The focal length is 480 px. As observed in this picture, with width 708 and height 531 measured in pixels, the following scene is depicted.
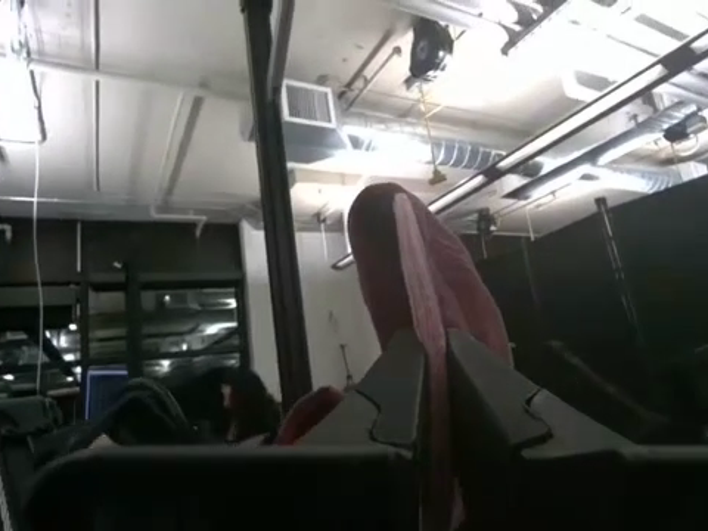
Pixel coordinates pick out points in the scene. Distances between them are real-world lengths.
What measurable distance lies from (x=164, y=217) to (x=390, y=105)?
2.418 meters

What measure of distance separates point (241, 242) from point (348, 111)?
213.6 centimetres

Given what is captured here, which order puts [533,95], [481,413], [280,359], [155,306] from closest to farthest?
[481,413] → [280,359] → [533,95] → [155,306]

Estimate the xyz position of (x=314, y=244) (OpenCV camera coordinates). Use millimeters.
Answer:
(-351, -198, 4496)

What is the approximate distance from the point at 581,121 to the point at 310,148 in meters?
1.498

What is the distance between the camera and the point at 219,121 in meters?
3.215

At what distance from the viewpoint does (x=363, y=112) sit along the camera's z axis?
9.800ft

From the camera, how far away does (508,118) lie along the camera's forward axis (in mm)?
3118

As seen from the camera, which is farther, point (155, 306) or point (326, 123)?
point (155, 306)

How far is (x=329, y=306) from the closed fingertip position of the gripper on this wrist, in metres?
4.285

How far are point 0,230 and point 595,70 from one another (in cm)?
448.2

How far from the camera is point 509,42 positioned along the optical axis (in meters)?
2.145

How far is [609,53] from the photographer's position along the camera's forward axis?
2.397 meters

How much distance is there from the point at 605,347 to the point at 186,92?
2578mm

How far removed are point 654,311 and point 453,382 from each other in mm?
1939

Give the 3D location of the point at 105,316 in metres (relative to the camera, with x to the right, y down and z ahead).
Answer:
(-2.065, 0.427, 4.141)

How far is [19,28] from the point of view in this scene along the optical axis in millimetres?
2342

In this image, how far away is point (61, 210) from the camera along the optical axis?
13.142 feet

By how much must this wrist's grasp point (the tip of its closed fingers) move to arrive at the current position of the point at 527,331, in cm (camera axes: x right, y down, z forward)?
(81.9, 29.6, 213.3)

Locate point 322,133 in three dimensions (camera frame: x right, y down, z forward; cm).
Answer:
(-17.3, -75.1, 274.8)

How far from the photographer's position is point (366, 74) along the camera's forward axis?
8.940 feet

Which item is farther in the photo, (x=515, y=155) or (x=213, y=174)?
(x=213, y=174)

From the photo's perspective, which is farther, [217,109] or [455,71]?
[217,109]

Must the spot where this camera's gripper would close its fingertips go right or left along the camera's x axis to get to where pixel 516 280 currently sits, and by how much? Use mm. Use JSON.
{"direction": "right", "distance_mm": 781}

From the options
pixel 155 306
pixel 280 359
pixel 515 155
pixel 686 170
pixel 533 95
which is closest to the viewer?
pixel 280 359

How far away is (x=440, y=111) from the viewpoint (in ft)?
9.840

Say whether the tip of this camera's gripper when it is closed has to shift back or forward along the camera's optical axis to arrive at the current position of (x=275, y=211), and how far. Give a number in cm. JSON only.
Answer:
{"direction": "forward", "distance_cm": 58.8}
